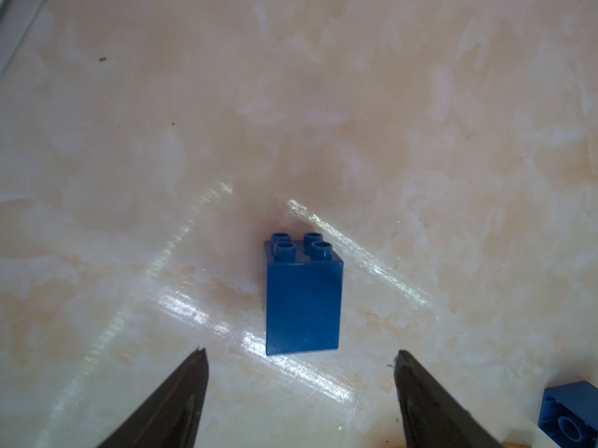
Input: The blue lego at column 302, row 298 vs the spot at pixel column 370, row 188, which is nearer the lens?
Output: the blue lego at column 302, row 298
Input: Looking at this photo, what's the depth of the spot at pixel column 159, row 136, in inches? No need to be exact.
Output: approximately 4 in
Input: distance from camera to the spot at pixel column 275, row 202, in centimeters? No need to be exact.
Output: approximately 13 cm
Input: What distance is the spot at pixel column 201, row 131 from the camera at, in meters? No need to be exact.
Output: approximately 0.11 m
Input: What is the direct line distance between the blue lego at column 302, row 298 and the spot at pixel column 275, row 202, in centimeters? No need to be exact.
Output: approximately 5 cm
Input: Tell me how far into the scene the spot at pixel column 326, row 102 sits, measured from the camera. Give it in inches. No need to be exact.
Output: approximately 5 in
